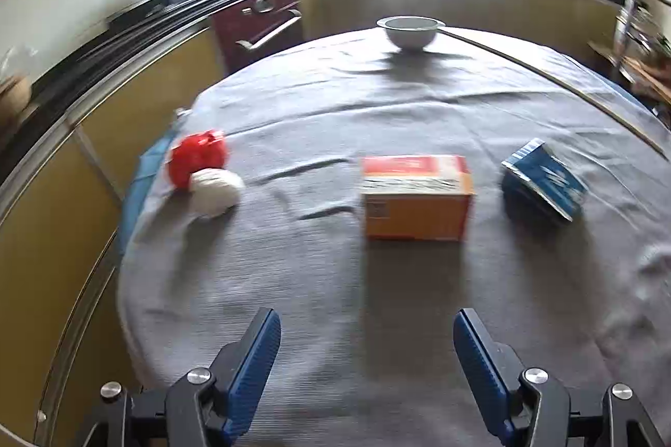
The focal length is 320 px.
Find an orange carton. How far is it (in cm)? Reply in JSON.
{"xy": [415, 197], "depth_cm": 22.1}
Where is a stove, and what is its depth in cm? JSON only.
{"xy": [257, 21], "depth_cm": 74.1}
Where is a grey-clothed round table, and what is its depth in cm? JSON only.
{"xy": [417, 316], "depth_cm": 20.9}
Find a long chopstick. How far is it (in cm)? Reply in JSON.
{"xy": [562, 83], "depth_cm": 42.6}
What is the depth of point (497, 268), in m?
0.227
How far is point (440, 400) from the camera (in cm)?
17.1
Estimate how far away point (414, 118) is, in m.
0.365
